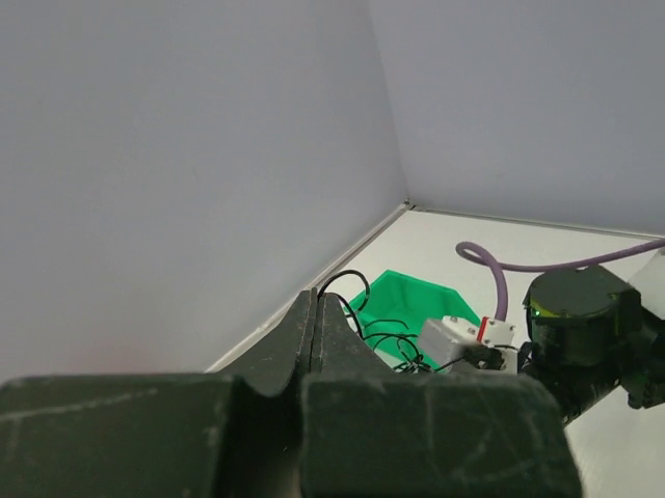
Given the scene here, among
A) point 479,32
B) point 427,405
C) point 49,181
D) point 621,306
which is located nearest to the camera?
point 427,405

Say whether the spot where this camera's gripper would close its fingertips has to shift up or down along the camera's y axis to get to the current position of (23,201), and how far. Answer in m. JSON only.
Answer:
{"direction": "up", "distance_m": 0.085}

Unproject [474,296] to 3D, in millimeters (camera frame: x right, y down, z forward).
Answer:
(247, 74, 722)

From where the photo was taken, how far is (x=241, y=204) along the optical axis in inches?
29.65

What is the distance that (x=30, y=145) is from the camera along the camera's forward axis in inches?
20.20

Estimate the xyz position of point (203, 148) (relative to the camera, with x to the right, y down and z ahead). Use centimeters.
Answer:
(-22.2, -17.8, 68.0)

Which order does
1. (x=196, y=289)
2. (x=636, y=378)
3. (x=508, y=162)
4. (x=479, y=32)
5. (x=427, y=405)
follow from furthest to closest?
(x=508, y=162) → (x=479, y=32) → (x=196, y=289) → (x=636, y=378) → (x=427, y=405)

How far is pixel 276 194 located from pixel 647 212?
704mm

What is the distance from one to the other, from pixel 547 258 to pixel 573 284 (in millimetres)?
493

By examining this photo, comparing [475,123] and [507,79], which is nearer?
[507,79]

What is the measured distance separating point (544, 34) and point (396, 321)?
56.8 centimetres

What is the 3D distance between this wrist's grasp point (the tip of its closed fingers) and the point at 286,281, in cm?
72.6

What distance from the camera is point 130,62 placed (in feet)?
1.891

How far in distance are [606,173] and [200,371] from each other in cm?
85.1

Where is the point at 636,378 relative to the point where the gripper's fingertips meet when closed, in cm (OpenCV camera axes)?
(24.2, 8.1, 16.6)

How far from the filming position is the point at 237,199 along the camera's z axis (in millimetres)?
744

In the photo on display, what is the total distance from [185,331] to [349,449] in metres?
0.746

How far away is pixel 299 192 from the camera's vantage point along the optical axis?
84.8cm

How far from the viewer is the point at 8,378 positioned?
541mm

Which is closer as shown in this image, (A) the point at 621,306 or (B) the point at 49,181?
(A) the point at 621,306

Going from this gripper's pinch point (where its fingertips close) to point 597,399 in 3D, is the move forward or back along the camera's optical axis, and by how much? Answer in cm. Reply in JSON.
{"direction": "forward", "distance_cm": 17.8}

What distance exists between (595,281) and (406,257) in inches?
22.91

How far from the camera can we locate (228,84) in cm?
68.9

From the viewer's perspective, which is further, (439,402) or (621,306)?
(621,306)

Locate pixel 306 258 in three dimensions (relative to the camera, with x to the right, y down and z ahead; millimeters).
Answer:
(-65, 9, 896)

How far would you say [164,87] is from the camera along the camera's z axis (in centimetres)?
61.6

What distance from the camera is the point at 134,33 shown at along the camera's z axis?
574 mm
